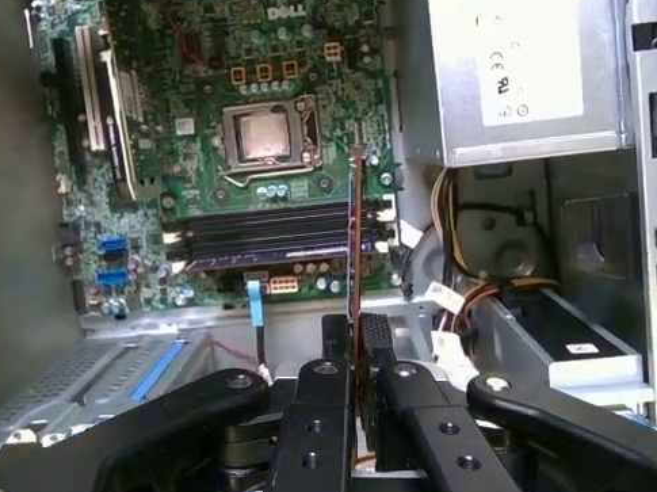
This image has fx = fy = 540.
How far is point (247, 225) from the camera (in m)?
0.381
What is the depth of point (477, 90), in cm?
23.0
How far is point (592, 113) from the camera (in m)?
0.228
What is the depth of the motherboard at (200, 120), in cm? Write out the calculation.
Real span ≈ 24.3 cm
Endpoints: (52, 133), (388, 104)
Span in pixels = sqrt((388 - 52)^2 + (133 - 104)^2) = 337 px
Depth = focal length * real span / span in pixels = 540 * 24.3 / 337 = 38.9 cm
